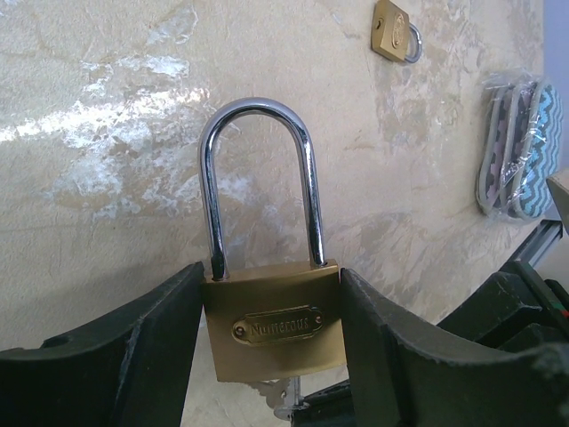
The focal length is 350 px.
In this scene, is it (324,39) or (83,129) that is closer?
(83,129)

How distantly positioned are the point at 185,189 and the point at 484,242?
39.0 cm

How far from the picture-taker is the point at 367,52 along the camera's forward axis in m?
0.260

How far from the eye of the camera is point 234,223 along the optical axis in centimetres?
20.3

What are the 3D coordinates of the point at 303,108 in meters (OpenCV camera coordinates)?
(0.009, -0.071, 0.227)

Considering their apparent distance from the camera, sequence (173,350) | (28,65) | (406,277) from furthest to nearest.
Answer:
(406,277)
(28,65)
(173,350)

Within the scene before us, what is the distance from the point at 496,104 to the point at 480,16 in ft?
0.307

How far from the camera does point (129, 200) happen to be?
0.544 ft

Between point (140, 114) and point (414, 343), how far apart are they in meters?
0.155

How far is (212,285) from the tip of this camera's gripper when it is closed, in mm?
26

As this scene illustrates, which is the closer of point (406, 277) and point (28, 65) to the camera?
point (28, 65)

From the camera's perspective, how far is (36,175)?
0.142 meters

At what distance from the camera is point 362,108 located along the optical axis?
262mm

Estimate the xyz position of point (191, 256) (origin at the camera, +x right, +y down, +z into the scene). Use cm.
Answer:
(-5.4, 2.2, 18.9)

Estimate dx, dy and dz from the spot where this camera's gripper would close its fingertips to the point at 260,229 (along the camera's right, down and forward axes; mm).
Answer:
(-11, -16, 67)

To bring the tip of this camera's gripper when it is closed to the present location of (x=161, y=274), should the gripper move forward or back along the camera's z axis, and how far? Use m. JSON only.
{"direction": "forward", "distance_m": 0.031}

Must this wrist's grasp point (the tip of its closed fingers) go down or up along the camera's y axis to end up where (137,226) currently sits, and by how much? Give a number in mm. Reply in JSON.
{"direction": "up", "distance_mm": 19}

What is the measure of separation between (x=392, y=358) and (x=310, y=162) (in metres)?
0.089

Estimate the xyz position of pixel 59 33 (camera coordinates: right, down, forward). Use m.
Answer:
(-0.096, -0.076, 0.142)

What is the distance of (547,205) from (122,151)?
433 mm

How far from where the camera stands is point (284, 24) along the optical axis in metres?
0.211

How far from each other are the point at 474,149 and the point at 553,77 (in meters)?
0.274

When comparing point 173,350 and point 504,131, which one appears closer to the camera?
point 173,350

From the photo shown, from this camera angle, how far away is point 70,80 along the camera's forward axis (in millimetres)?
146

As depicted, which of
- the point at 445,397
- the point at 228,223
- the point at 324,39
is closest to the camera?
the point at 445,397

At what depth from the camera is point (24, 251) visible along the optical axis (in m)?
0.142

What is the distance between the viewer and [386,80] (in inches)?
10.92
